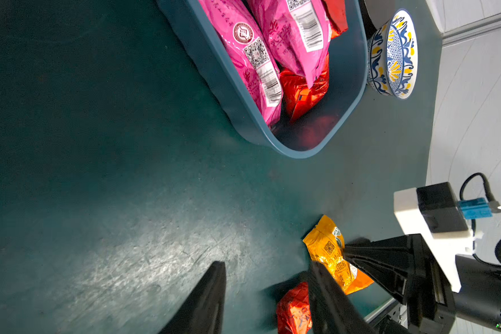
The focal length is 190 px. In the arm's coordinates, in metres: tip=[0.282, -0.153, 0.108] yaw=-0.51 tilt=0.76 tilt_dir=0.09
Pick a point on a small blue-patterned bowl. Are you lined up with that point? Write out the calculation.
Small blue-patterned bowl: at (396, 31)
Where the gripper would land if it went straight down: (202, 220)
Error right in the image ≈ 0.299 m
Error up in the image ≈ 0.236 m
Image right, in the arm's axes = (cos(yaw), sin(yaw)) = (cos(-0.51), sin(-0.51)) = (0.873, -0.488)
Image up, in the arm's axes = (-sin(yaw), cos(yaw)) = (0.488, 0.873)
Move = error right × image right + error up × image up = 0.299 × (0.873, -0.488) + 0.236 × (0.488, 0.873) = (0.376, 0.060) m
Target = tip + move = (0.282, -0.153) + (0.376, 0.060) = (0.658, -0.093) m
Distance to move = √(0.376² + 0.060²) = 0.381 m
Lined up (within 0.02 m)? 0.381 ≥ 0.02, so no
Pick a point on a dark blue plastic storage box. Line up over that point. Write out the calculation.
Dark blue plastic storage box: at (345, 74)
Where the gripper would land if it went straight down: (202, 220)
Error right in the image ≈ 0.140 m
Error up in the image ≈ 0.135 m
Image right, in the arm's axes = (cos(yaw), sin(yaw)) = (cos(-0.51), sin(-0.51)) = (0.873, -0.488)
Image up, in the arm's axes = (-sin(yaw), cos(yaw)) = (0.488, 0.873)
Move = error right × image right + error up × image up = 0.140 × (0.873, -0.488) + 0.135 × (0.488, 0.873) = (0.188, 0.050) m
Target = tip + move = (0.282, -0.153) + (0.188, 0.050) = (0.470, -0.103) m
Distance to move = √(0.188² + 0.050²) = 0.195 m
Lined up before the move (within 0.02 m)? 0.195 ≥ 0.02, so no
